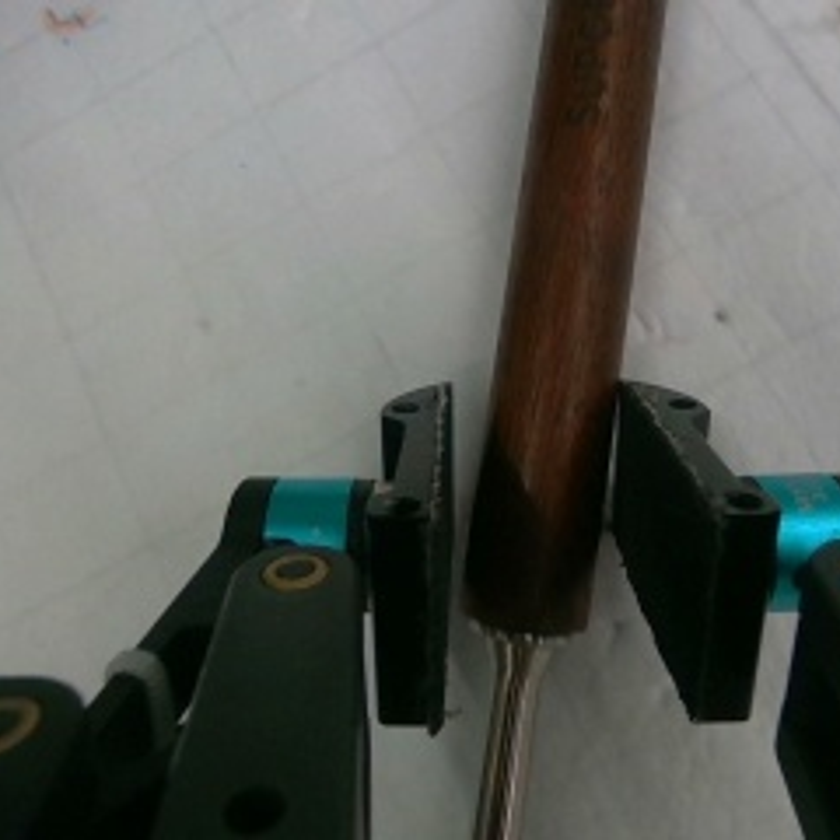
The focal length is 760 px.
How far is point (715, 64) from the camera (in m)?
0.119
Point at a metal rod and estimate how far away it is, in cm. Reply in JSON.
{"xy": [523, 652], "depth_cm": 9.9}
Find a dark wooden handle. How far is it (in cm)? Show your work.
Position in the image: (544, 470)
Edge pixels: (506, 305), (624, 322)
Size in pixels = sqrt((624 - 506)^2 + (322 - 305)^2) = 119 px
Physical size: about 1.5 cm
Distance = focal length * physical size / size in pixels = 760 * 1.5 / 119 = 9.6 cm
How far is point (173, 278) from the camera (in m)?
0.129
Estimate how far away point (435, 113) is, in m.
0.126
